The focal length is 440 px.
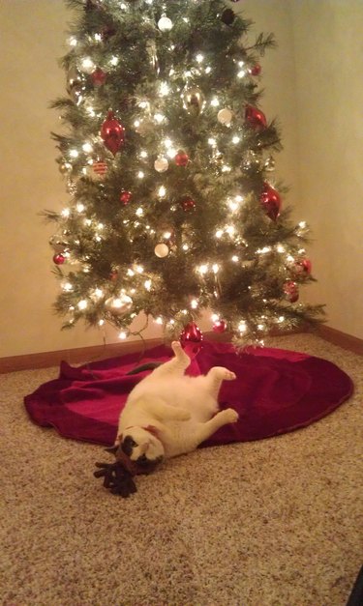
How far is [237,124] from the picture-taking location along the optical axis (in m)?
1.40

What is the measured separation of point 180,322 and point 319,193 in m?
1.11

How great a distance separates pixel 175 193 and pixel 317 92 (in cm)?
115

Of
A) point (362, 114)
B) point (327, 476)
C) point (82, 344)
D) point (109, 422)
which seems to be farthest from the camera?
point (82, 344)

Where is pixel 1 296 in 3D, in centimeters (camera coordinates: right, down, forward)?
(-82, -3, 199)

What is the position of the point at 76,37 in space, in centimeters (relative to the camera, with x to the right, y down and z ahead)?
(-33, -83, 138)

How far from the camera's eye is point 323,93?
6.56 ft

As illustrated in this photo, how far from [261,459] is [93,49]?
1276 mm

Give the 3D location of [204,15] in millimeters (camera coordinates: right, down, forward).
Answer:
(70, -871, 1332)

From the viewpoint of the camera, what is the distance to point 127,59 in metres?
1.33

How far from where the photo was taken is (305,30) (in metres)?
2.06

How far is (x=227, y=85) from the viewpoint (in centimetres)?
140

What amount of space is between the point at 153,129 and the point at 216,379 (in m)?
0.78

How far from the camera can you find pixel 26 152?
1942 millimetres

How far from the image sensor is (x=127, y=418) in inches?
46.0

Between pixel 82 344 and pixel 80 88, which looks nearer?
pixel 80 88

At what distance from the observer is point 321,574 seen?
0.74 metres

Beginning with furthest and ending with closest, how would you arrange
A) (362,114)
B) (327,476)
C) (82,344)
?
1. (82,344)
2. (362,114)
3. (327,476)

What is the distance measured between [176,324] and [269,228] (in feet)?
1.43

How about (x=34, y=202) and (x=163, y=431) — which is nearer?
(x=163, y=431)

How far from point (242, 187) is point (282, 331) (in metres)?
1.05

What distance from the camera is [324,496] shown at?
952mm
